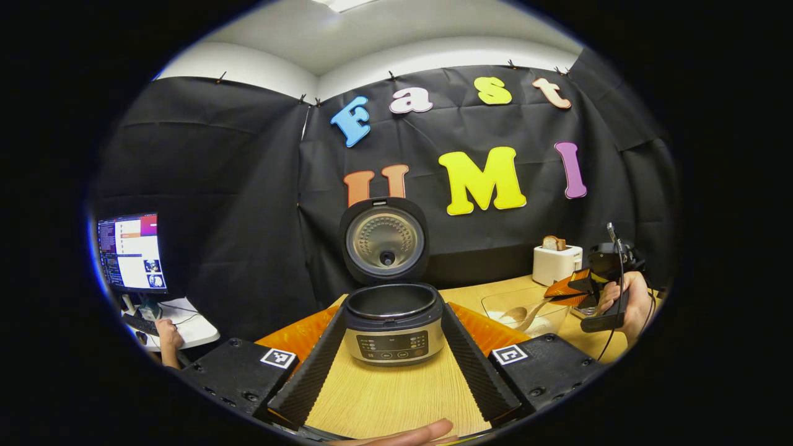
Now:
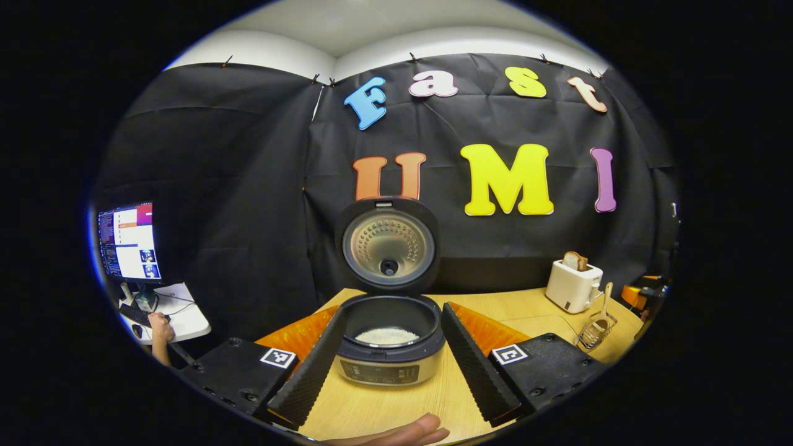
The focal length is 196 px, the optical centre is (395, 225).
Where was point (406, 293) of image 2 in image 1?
[404, 281]
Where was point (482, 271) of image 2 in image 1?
[470, 264]
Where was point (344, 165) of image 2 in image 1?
[335, 180]
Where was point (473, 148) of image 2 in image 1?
[449, 156]
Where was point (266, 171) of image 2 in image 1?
[262, 188]
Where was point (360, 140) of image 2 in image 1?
[348, 156]
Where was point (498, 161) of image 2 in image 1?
[472, 165]
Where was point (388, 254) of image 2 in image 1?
[386, 246]
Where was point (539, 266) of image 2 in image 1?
[521, 253]
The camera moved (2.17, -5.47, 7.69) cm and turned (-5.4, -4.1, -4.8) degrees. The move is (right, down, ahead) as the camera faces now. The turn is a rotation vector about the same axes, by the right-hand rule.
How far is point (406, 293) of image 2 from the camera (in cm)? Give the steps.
Match in image 1: (404, 281)
Lens distortion: too large to triangulate
Depth by eye: about 40.1 cm
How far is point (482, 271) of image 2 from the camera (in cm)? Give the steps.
Match in image 1: (470, 264)
Lens distortion: too large to triangulate
Depth by eye: about 64.9 cm
